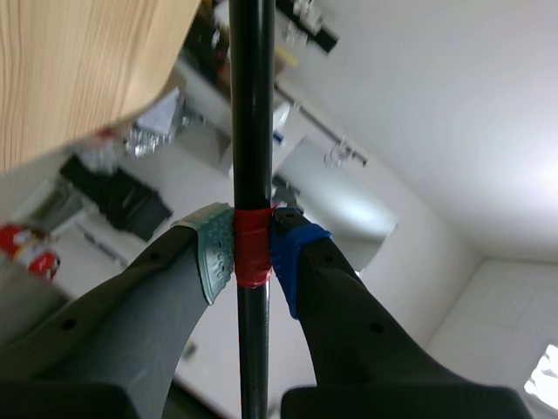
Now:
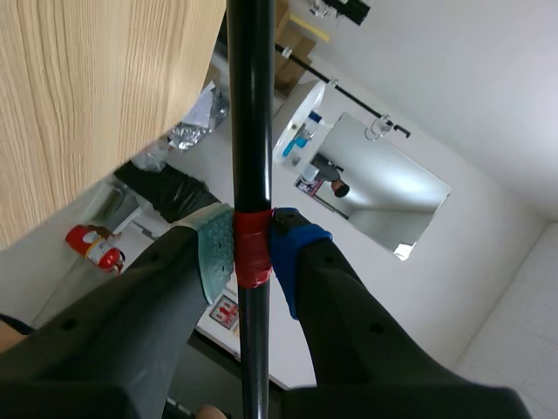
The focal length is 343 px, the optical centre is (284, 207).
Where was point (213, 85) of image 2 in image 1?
[177, 91]
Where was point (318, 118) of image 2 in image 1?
[280, 138]
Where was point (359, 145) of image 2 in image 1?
[317, 169]
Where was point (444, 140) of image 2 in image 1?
[396, 173]
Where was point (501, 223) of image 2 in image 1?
[443, 255]
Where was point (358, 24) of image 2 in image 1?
[327, 51]
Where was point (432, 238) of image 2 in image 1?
[379, 266]
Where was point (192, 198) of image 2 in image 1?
[143, 205]
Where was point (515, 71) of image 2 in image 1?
[463, 115]
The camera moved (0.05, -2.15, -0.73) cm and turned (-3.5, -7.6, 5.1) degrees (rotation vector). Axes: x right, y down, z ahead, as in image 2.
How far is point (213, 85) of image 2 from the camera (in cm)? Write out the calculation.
Match in image 1: (177, 91)
Lens distortion: small
Without the rotation = (177, 91) rotated by (3.5, 7.6, -5.1) degrees = (213, 79)
Shift in y = 79 - 85 = -6 px, too small to triangulate
Estimated depth ≈ 185.0 cm
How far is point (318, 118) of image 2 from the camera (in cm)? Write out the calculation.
Match in image 1: (280, 138)
Lens distortion: small
Without the rotation = (280, 138) rotated by (3.5, 7.6, -5.1) degrees = (319, 114)
Shift in y = 114 - 118 = -4 px, too small to triangulate
Estimated depth ≈ 227.1 cm
